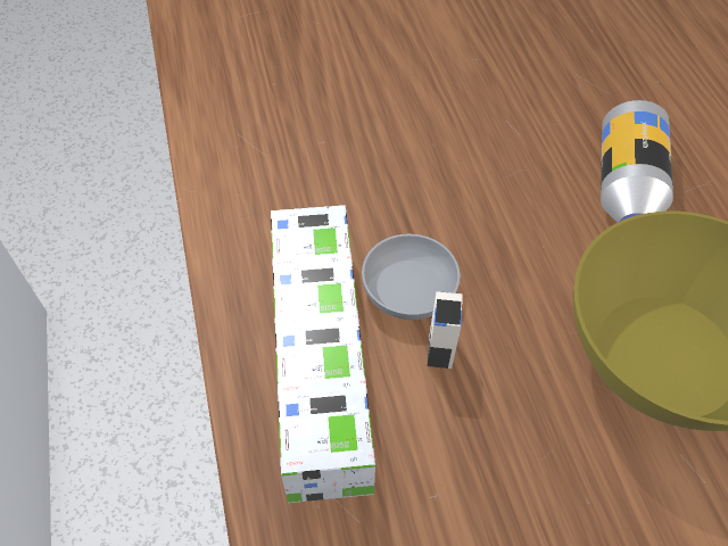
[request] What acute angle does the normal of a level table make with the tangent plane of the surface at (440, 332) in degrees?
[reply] 0 degrees
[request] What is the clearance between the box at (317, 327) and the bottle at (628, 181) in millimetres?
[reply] 232 millimetres
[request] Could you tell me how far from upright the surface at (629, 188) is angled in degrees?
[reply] 47 degrees
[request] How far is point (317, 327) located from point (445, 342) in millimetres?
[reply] 98 millimetres
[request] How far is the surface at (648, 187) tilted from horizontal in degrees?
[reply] 33 degrees
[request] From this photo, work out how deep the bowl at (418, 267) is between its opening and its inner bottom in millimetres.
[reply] 21 millimetres
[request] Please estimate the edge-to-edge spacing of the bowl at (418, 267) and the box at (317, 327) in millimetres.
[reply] 9 millimetres
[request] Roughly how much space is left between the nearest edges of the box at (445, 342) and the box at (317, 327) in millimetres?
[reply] 54 millimetres
